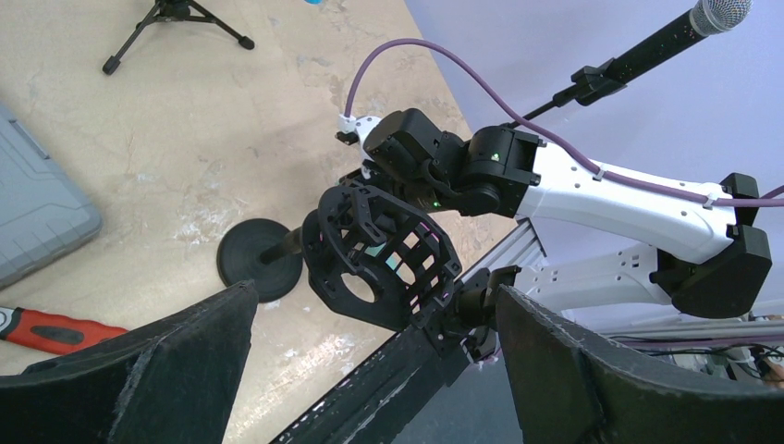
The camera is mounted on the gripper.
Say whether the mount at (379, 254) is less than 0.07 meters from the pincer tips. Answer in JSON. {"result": false}
